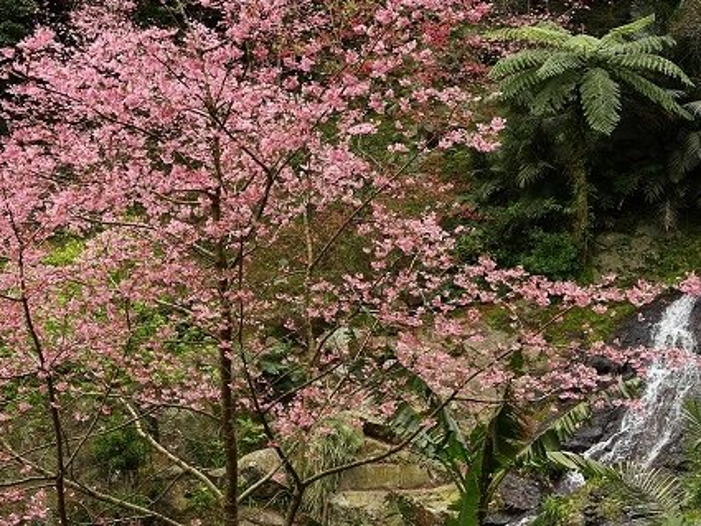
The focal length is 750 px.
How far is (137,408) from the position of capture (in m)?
7.08

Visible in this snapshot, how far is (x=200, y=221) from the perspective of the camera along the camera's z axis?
6026 mm

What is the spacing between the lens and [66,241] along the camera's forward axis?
10519 mm

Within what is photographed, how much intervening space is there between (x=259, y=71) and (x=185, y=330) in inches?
149

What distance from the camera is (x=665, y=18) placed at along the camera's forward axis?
40.0ft

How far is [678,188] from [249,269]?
6.35 meters

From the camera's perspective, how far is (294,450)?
591 cm

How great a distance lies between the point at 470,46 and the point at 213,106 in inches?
375

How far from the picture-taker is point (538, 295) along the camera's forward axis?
5457mm

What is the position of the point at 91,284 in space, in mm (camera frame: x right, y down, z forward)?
(-1910, 158, 5493)

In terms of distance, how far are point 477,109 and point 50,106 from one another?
8.41 m

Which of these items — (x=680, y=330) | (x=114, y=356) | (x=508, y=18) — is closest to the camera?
(x=114, y=356)

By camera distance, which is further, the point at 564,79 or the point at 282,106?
the point at 564,79

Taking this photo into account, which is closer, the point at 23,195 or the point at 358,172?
the point at 23,195

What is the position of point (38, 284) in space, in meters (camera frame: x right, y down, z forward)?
(-2.03, 0.14, 4.85)

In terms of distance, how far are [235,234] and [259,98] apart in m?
0.96

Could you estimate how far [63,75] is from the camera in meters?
4.95

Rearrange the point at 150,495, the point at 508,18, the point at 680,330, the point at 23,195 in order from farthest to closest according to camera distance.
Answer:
1. the point at 508,18
2. the point at 680,330
3. the point at 150,495
4. the point at 23,195

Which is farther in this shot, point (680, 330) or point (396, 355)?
point (680, 330)

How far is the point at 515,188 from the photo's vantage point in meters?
11.5

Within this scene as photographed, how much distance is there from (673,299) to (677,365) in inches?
173

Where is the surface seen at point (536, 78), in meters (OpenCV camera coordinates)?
(2.62, -2.60, 10.49)

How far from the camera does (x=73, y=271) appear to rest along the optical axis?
5778mm
